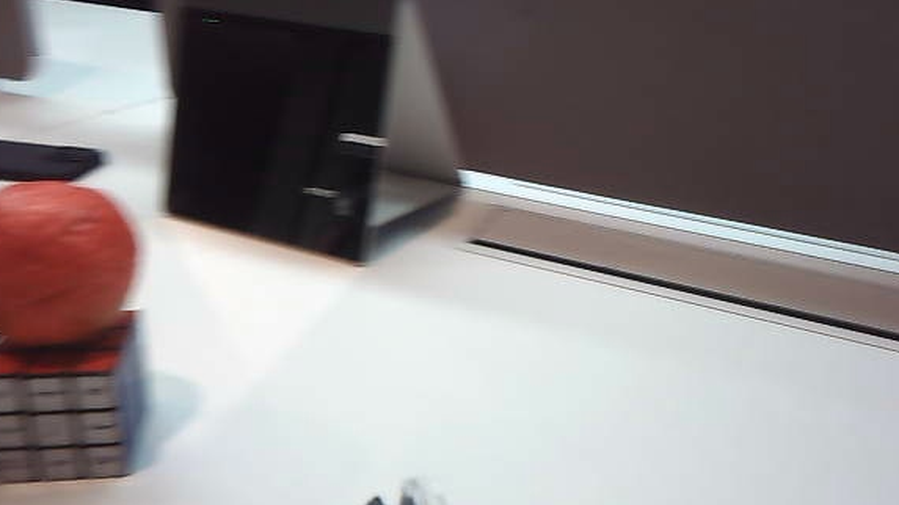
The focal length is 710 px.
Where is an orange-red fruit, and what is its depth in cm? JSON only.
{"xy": [47, 261], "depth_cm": 29.4}
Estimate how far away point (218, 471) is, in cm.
34.2
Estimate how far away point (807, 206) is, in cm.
63.8
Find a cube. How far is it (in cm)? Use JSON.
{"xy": [50, 411], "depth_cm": 30.9}
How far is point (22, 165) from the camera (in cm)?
66.4
